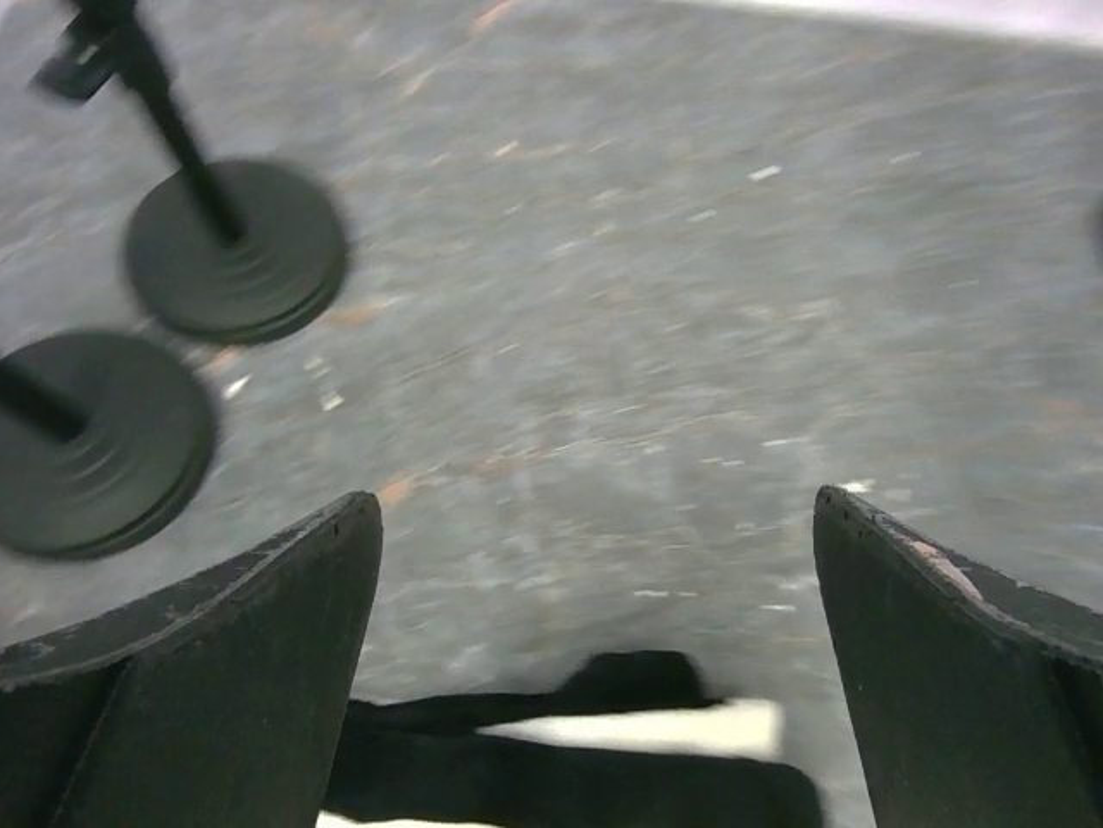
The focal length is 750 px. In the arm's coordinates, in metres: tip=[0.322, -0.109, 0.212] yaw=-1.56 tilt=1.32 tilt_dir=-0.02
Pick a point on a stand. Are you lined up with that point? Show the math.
Stand: pixel (235, 232)
Spot straight below the gripper: (552, 651)
Error right in the image ≈ -0.163 m
Error up in the image ≈ 0.195 m
Image right, in the arm's axes = (cos(yaw), sin(yaw)) = (cos(-1.56), sin(-1.56)) = (0.011, -1.000)
Image up, in the arm's axes = (-sin(yaw), cos(yaw)) = (1.000, 0.011)
Move = error right · image right + error up · image up = -0.163 · (0.011, -1.000) + 0.195 · (1.000, 0.011) = (0.193, 0.165) m
Target = tip + move = (0.322, -0.109) + (0.193, 0.165) = (0.515, 0.056) m
Length of the move = √(0.193² + 0.165²) = 0.254 m
Lined up (within 0.02 m)? 0.254 ≥ 0.02, so no
